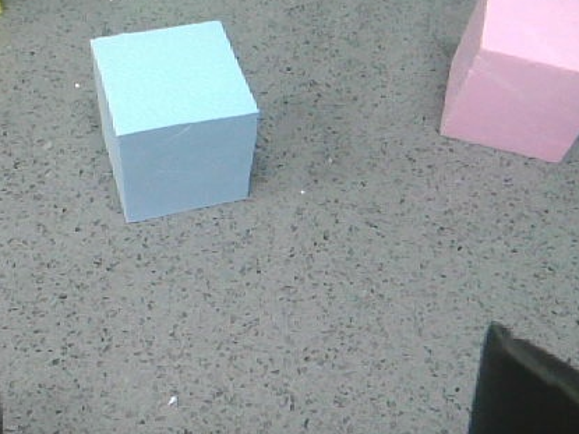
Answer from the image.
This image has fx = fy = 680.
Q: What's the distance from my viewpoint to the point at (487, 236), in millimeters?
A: 336
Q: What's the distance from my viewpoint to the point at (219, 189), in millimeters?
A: 317
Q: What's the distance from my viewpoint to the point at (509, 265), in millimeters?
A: 328
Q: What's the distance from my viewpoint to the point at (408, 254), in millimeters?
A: 324
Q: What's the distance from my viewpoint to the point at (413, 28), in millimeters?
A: 421
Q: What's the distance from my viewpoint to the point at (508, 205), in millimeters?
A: 349
